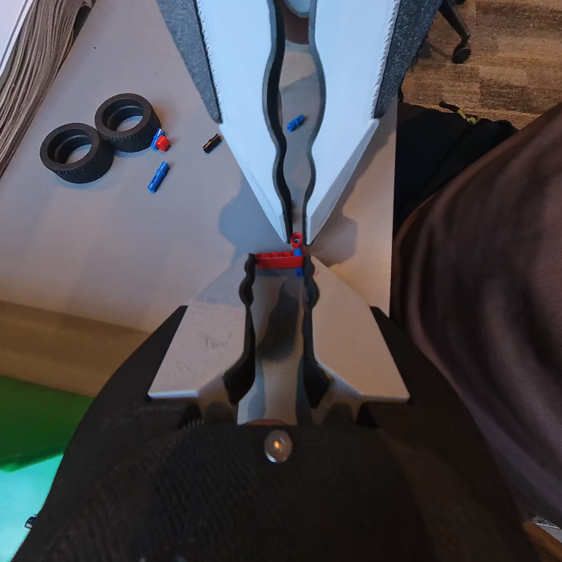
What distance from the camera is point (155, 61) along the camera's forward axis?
0.205 metres

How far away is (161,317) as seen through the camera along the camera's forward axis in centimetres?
15.0

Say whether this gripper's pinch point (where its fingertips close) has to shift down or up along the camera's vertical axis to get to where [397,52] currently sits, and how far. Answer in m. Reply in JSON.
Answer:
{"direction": "up", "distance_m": 0.058}

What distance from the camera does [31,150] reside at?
184 millimetres

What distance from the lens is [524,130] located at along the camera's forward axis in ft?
0.611

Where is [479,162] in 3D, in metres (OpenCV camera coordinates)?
(0.176, -0.105, 0.209)

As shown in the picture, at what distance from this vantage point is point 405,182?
0.277 m

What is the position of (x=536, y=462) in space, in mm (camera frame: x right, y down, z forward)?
(148, 106, 137)

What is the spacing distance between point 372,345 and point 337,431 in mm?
33

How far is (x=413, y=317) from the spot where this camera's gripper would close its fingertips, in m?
0.137

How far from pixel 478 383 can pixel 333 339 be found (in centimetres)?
14.5

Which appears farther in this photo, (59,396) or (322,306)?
(59,396)

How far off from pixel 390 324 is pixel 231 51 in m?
0.112

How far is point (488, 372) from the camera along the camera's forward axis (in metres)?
0.148

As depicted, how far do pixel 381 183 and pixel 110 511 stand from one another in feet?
0.649

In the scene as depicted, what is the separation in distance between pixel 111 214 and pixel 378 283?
0.628ft

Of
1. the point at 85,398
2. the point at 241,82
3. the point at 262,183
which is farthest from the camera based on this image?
the point at 85,398

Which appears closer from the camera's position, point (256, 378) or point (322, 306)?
point (322, 306)

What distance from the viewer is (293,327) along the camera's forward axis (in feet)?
0.480

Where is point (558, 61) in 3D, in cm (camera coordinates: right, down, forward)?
(125.2, -99.0, 106.4)

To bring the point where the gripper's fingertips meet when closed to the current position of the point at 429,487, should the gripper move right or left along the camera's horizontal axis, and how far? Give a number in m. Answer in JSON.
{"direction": "right", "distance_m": 0.028}

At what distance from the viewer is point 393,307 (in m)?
0.235

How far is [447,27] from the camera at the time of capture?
3.715 feet

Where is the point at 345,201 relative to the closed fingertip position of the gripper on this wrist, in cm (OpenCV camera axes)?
(4.6, -4.1, 1.5)

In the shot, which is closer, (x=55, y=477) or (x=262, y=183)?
(x=55, y=477)

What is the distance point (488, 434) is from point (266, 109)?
0.233 m

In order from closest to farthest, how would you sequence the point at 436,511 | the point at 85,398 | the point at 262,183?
the point at 436,511 → the point at 262,183 → the point at 85,398
